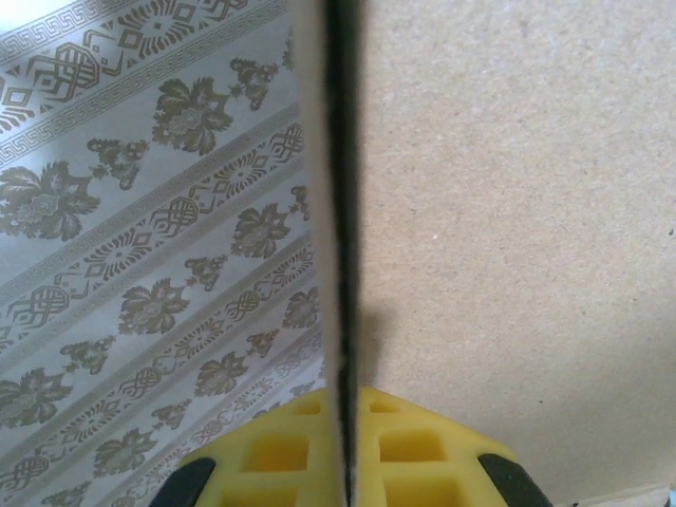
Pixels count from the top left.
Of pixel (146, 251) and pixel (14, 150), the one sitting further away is pixel (146, 251).
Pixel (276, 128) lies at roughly 408 mm from the camera.
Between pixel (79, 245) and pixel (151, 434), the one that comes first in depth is pixel (79, 245).
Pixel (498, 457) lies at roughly 63 mm from the camera.
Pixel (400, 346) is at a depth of 112 mm.
